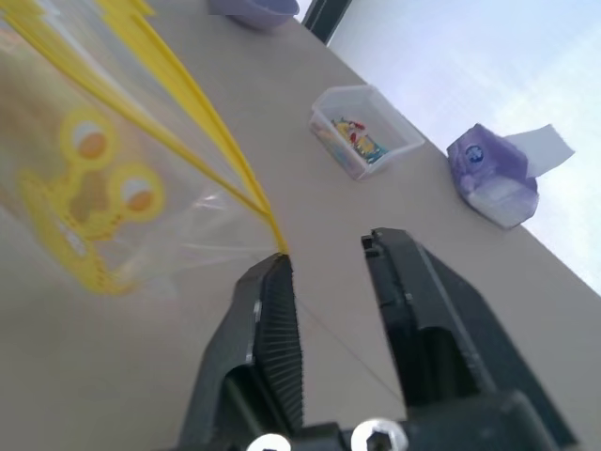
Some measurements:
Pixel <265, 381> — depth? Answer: 65 mm
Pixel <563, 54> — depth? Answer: 613 mm
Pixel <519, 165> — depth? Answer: 506 mm
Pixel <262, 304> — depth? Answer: 74 mm
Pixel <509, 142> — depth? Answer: 539 mm
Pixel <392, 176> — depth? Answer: 515 mm
